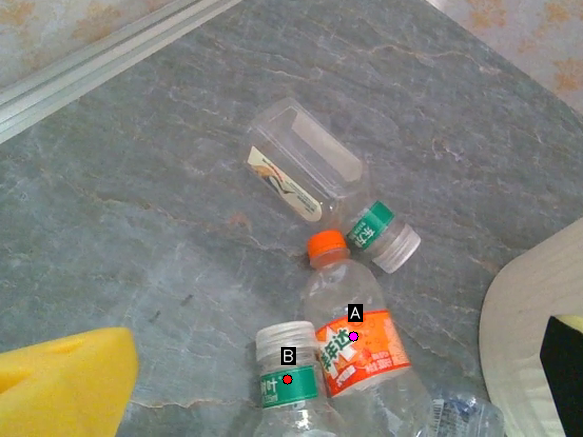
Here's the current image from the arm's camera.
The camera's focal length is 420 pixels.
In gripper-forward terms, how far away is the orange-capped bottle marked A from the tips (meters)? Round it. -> Around 0.13 metres
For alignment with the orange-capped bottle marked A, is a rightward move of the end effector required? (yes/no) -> Yes
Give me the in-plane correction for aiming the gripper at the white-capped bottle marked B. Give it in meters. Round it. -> 0.03 metres left and 0.14 metres down
